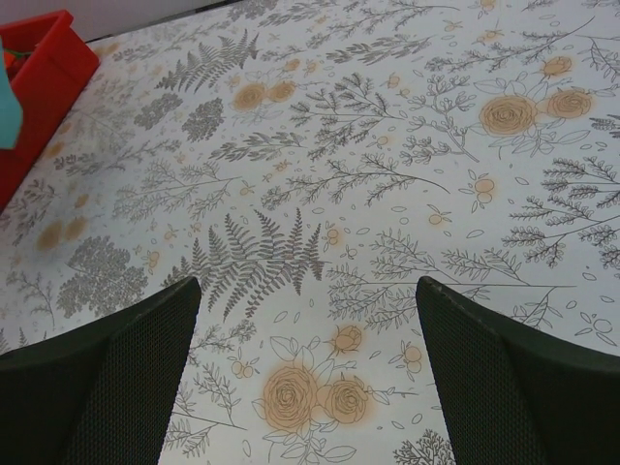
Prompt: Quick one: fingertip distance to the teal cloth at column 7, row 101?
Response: About 14.2 in

